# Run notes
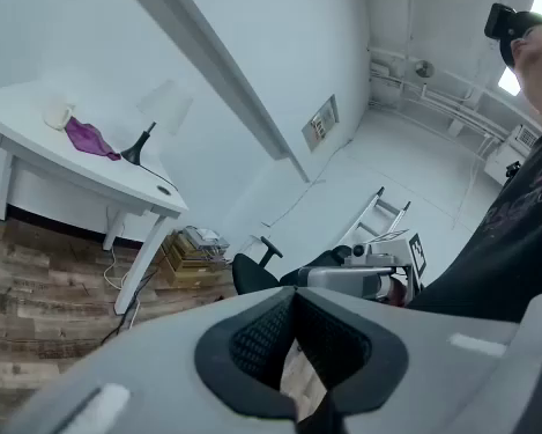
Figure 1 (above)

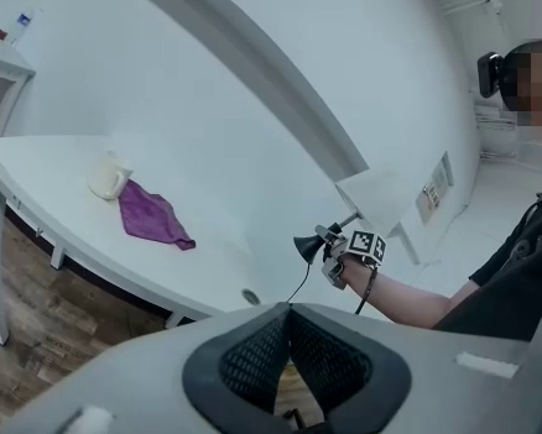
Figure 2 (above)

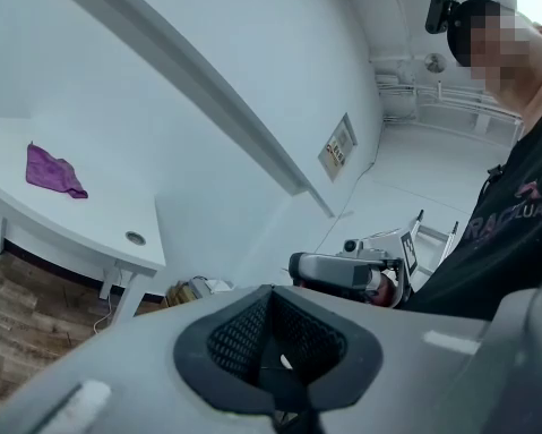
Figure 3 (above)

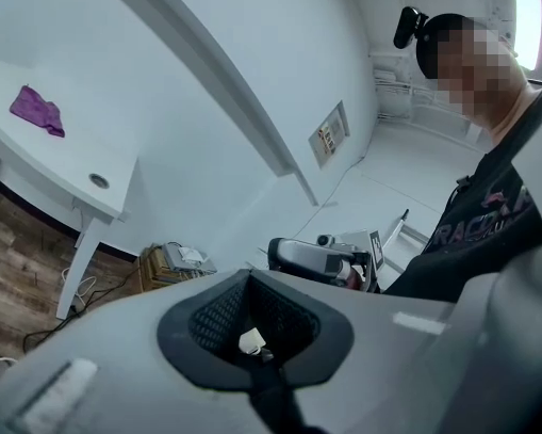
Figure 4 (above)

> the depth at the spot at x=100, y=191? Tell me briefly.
Roughly 0.27 meters.
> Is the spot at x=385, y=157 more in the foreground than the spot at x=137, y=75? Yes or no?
no
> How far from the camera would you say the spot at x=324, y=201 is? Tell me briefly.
The camera is 1.85 meters from the spot at x=324, y=201.
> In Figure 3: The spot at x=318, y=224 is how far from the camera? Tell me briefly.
I'd say 1.84 meters.
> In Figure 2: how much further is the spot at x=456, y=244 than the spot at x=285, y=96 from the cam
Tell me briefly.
Roughly 0.57 meters.
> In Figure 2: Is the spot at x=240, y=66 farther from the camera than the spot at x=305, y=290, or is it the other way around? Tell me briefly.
I think the spot at x=305, y=290.
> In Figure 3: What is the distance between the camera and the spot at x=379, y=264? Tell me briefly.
Around 0.17 meters.
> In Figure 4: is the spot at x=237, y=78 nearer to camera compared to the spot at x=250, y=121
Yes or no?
yes
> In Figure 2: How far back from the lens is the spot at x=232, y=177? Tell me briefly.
Somewhere near 0.85 meters.
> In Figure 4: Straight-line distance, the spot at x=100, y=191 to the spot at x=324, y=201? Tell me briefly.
Estimated: 1.90 meters.
